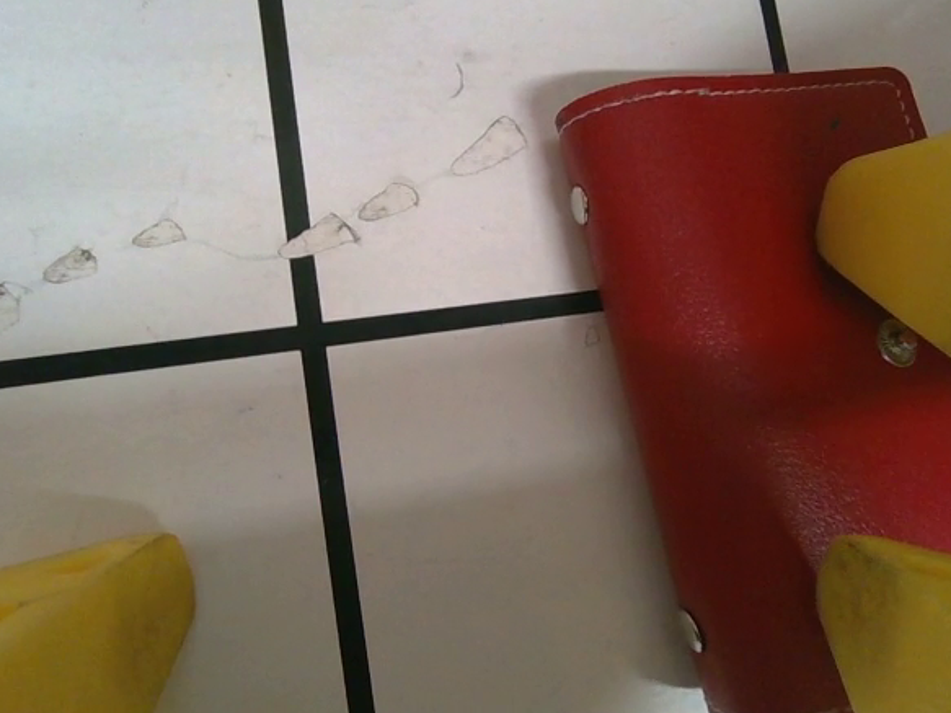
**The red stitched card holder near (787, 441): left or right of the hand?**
right

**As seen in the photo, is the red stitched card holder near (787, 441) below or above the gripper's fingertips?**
above

